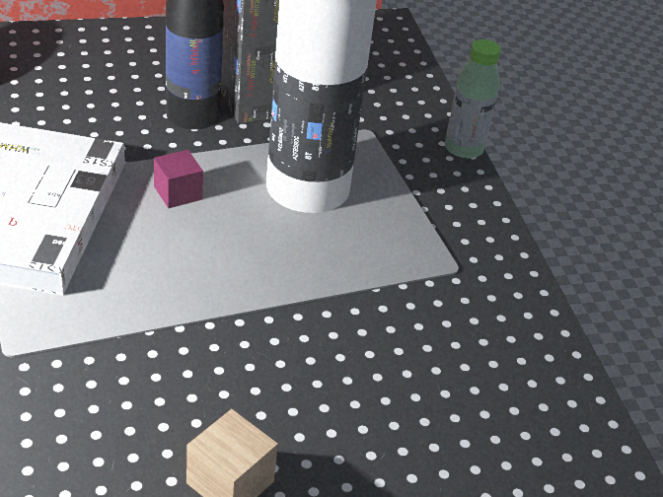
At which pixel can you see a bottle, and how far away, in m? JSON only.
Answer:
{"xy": [474, 101], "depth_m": 1.157}

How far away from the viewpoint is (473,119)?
117.3cm

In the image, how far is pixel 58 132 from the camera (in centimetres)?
111.9

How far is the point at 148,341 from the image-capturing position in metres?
0.958

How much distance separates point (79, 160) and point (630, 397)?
1.260 metres

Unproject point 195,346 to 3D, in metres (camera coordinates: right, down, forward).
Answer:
(-0.120, 0.087, 0.960)

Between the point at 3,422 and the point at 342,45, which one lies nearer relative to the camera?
the point at 3,422

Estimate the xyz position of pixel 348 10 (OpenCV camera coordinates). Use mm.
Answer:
(15, -209, 956)

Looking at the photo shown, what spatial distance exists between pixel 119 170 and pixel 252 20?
207 mm

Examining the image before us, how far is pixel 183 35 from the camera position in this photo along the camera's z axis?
44.04 inches

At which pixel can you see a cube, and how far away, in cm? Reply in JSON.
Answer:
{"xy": [178, 178], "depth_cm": 107.1}

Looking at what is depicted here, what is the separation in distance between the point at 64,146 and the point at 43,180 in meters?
0.058

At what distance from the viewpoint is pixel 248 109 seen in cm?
120.5

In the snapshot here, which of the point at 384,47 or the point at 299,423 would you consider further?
the point at 384,47

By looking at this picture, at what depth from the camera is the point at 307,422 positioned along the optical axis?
0.909 metres

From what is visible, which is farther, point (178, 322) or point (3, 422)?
point (178, 322)

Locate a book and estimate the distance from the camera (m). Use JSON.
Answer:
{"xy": [22, 209], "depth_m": 1.025}

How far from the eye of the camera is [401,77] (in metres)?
1.316

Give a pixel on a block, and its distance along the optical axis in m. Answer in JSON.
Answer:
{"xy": [231, 459], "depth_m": 0.814}

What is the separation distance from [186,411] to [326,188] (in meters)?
0.293

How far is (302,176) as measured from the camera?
1.076 meters
